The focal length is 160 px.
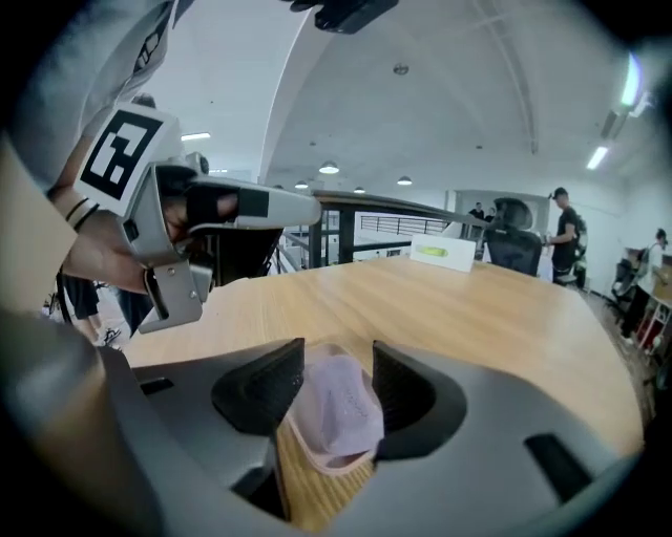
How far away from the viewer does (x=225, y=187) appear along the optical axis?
78mm

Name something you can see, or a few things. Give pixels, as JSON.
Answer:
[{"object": "soap dish", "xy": [326, 462]}, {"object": "white box", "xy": [446, 252]}]

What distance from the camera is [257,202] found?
3.49 inches

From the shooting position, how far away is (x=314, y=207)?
0.108m

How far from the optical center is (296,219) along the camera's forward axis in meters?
0.104

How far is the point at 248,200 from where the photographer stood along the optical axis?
8.6 centimetres

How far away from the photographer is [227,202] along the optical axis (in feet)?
0.270

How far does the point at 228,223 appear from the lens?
3.41 inches

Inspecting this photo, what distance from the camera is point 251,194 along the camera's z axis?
0.085 m
